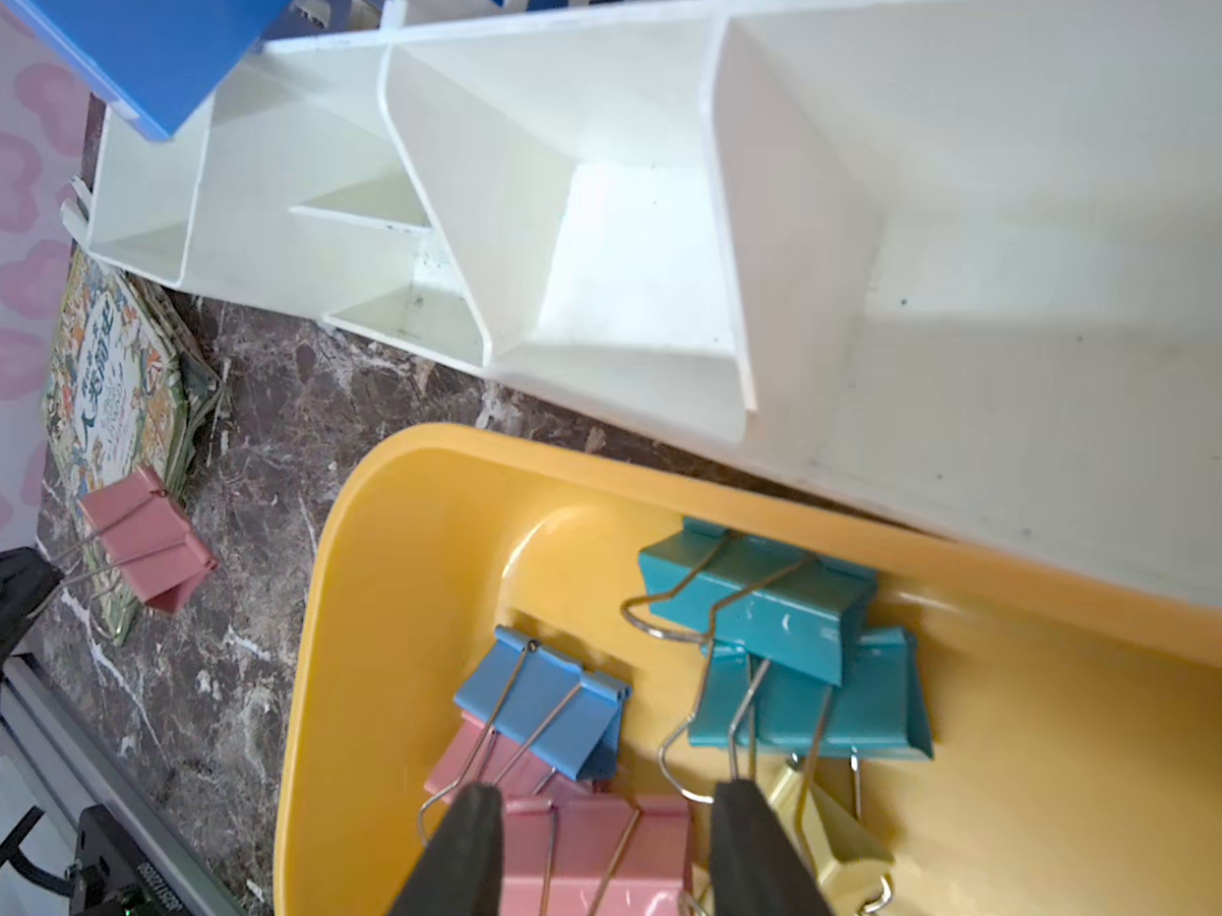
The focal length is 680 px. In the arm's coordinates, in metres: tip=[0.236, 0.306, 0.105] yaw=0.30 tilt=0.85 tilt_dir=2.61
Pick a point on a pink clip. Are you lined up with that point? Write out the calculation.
Pink clip: at (587, 819)
Spot straight below the gripper: (798, 716)
Error right in the picture ≈ -0.059 m
Error up in the picture ≈ -0.034 m
Picture right, in the arm's axes = (cos(yaw), sin(yaw)) = (cos(0.30), sin(0.30)) = (0.955, 0.296)
Picture up, in the arm's axes = (-sin(yaw), cos(yaw)) = (-0.296, 0.955)
Move = error right × picture right + error up × picture up = -0.059 × (0.955, 0.296) + (-0.034) × (-0.296, 0.955) = (-0.046, -0.050) m
Goal = tip + move = (0.236, 0.306) + (-0.046, -0.050) = (0.190, 0.256) m
Distance to move = √((-0.046)² + (-0.050)²) = 0.068 m
Lined up (within 0.02 m)? 0.068 ≥ 0.02, so no
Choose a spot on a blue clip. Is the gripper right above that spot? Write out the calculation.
Blue clip: at (553, 705)
Spot straight below the gripper: (798, 716)
Error right in the picture ≈ -0.074 m
Error up in the picture ≈ -0.010 m
Picture right, in the arm's axes = (cos(yaw), sin(yaw)) = (cos(0.30), sin(0.30)) = (0.955, 0.296)
Picture up, in the arm's axes = (-sin(yaw), cos(yaw)) = (-0.296, 0.955)
Move = error right × picture right + error up × picture up = -0.074 × (0.955, 0.296) + (-0.010) × (-0.296, 0.955) = (-0.068, -0.031) m
Goal = tip + move = (0.236, 0.306) + (-0.068, -0.031) = (0.168, 0.275) m
Distance to move = √((-0.068)² + (-0.031)²) = 0.075 m
Lined up (within 0.02 m)? 0.075 ≥ 0.02, so no
